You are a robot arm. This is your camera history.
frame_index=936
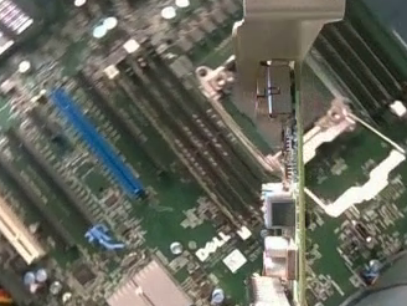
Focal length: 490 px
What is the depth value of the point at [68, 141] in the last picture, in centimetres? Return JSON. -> {"estimate_cm": 35.6}
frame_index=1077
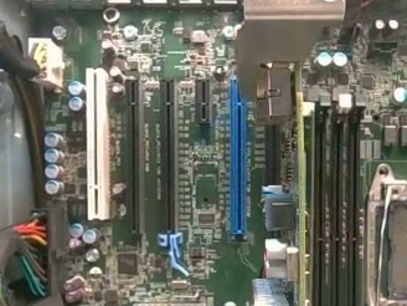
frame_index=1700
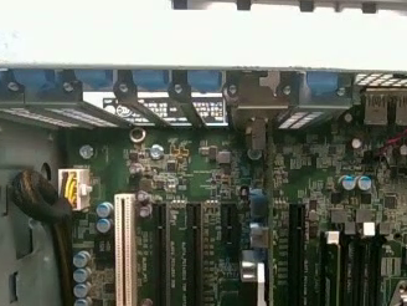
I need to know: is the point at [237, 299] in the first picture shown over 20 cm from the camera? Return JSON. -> {"estimate": true}
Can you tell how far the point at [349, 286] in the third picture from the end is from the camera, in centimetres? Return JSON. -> {"estimate_cm": 32.9}
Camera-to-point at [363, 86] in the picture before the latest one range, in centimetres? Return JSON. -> {"estimate_cm": 29.2}
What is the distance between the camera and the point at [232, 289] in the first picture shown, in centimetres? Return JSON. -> {"estimate_cm": 33.5}
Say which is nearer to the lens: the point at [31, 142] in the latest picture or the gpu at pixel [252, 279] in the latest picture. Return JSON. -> {"estimate": "gpu at pixel [252, 279] in the latest picture"}
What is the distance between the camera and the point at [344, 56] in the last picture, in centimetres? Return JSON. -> {"estimate_cm": 14.4}
